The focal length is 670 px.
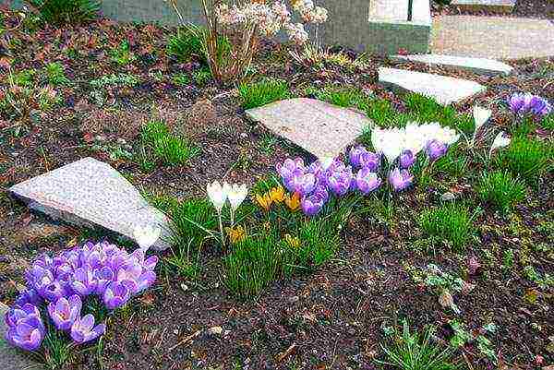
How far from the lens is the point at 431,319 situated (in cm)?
240

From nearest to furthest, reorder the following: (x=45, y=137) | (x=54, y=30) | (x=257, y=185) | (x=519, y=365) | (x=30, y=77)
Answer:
(x=519, y=365)
(x=257, y=185)
(x=45, y=137)
(x=30, y=77)
(x=54, y=30)

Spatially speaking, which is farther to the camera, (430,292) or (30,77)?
(30,77)

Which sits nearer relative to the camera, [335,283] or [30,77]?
[335,283]

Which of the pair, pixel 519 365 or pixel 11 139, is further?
pixel 11 139

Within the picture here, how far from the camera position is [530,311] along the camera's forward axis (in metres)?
2.50

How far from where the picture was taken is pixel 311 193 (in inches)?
108

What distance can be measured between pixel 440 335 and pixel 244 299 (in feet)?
2.32

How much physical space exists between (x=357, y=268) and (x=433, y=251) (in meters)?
0.34

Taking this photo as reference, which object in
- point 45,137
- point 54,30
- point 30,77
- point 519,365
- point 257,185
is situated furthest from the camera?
point 54,30

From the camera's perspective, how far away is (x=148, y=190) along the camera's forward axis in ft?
10.4

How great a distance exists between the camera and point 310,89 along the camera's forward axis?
4355 mm

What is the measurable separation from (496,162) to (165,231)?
1693mm

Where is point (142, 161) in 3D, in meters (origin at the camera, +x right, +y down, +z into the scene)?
(-0.67, -0.12, 3.36)

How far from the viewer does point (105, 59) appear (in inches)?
189

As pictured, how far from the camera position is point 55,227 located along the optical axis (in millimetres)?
2881

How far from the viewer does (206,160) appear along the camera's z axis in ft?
11.5

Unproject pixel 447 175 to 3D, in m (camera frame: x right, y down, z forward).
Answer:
(0.83, -0.04, 3.28)

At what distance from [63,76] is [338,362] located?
3032 millimetres

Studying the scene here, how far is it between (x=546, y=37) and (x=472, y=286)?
4439mm

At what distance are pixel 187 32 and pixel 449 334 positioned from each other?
11.1 ft

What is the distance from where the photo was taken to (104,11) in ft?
19.1

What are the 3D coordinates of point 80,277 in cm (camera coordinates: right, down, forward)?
(-63, 30, 216)
